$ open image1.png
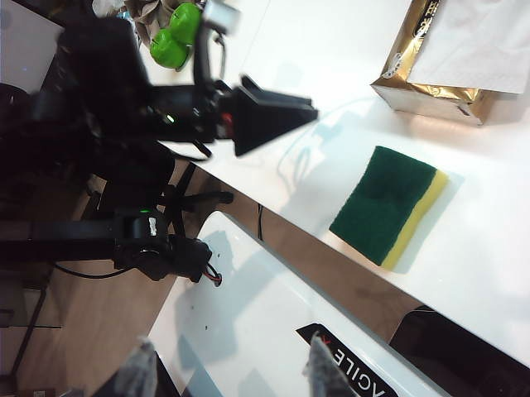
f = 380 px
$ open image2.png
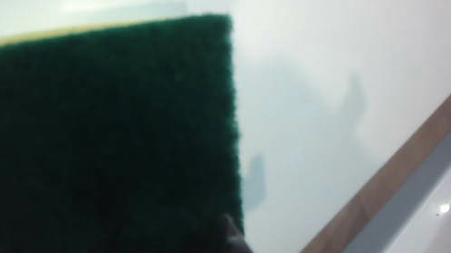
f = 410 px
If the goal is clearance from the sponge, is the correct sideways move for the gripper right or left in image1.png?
Left
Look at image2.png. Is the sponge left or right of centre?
Left
